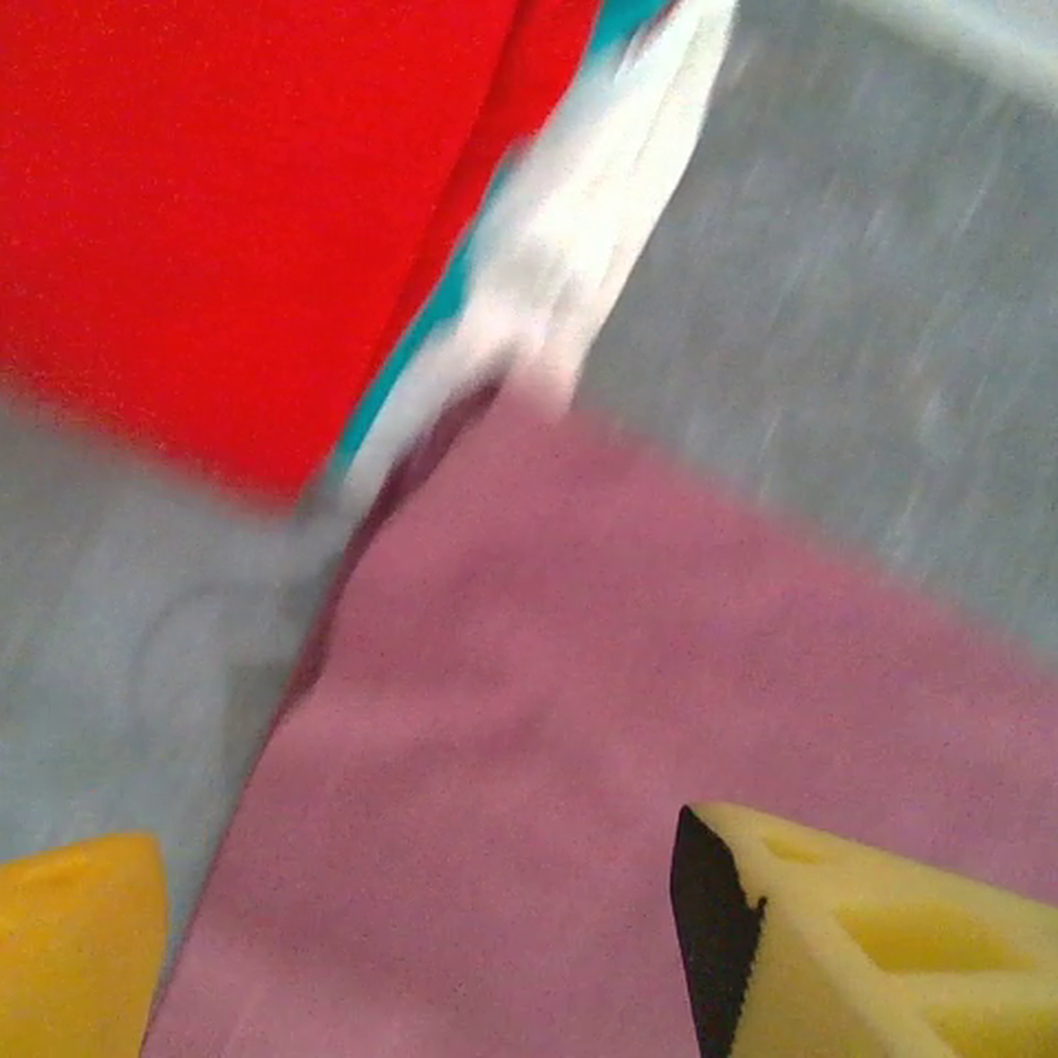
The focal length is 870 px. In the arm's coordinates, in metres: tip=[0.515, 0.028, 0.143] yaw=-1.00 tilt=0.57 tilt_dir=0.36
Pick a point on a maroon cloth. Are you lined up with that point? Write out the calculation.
Maroon cloth: pixel (574, 644)
Spot straight below the gripper: (357, 725)
Offset right in the picture ≈ 0.055 m
Offset up in the picture ≈ 0.019 m
Picture right, in the arm's axes = (cos(yaw), sin(yaw)) = (cos(-1.00), sin(-1.00)) = (0.540, -0.841)
Picture up, in the arm's axes = (-sin(yaw), cos(yaw)) = (0.841, 0.540)
Move = offset right × picture right + offset up × picture up = 0.055 × (0.540, -0.841) + 0.019 × (0.841, 0.540) = (0.046, -0.036) m
Target = tip + move = (0.515, 0.028) + (0.046, -0.036) = (0.561, -0.008) m
Distance to move = √(0.046² + (-0.036)²) = 0.058 m
Lined up (within 0.02 m)? 0.058 ≥ 0.02, so no
